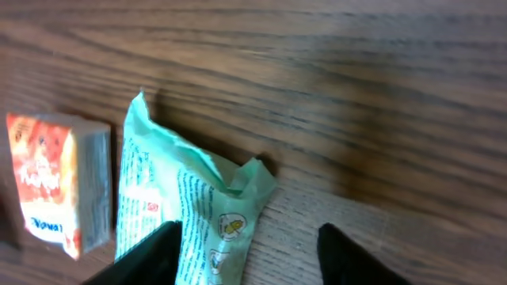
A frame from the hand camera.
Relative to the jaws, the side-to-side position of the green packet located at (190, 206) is 24 mm left.
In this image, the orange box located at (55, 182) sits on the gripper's left.
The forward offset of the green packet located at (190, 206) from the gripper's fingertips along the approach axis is 9 mm.
